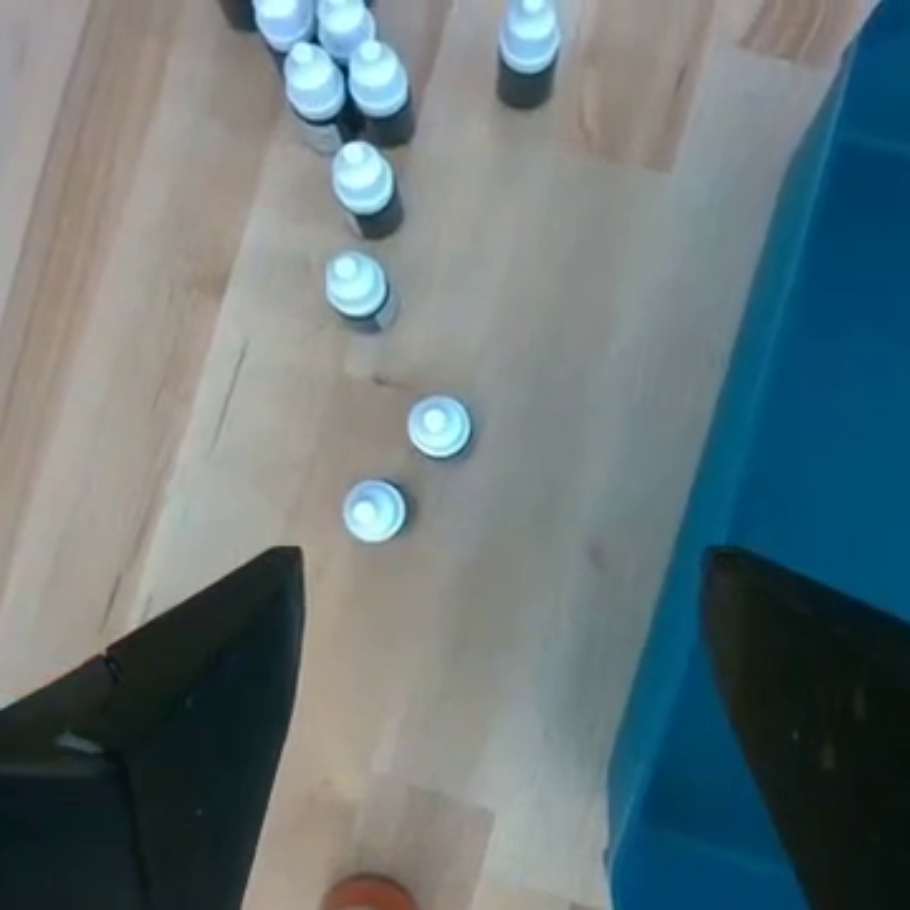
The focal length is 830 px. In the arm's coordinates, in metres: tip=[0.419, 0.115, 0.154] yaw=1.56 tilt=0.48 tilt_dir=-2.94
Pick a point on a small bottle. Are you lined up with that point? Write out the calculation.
Small bottle: at (365, 180)
Where the gripper would land: (527, 564)
Error right in the image ≈ -0.046 m
Error up in the image ≈ 0.111 m
Image right, in the arm's axes = (cos(yaw), sin(yaw)) = (cos(1.56), sin(1.56)) = (0.011, 1.000)
Image up, in the arm's axes = (-sin(yaw), cos(yaw)) = (-1.000, 0.011)
Move = error right * image right + error up * image up = -0.046 * (0.011, 1.000) + 0.111 * (-1.000, 0.011) = (-0.112, -0.045) m
Target = tip + move = (0.419, 0.115) + (-0.112, -0.045) = (0.307, 0.070) m
Length of the move = sqrt((-0.112)^2 + (-0.045)^2) = 0.121 m
Lined up (within 0.02 m)? 0.121 >= 0.02, so no
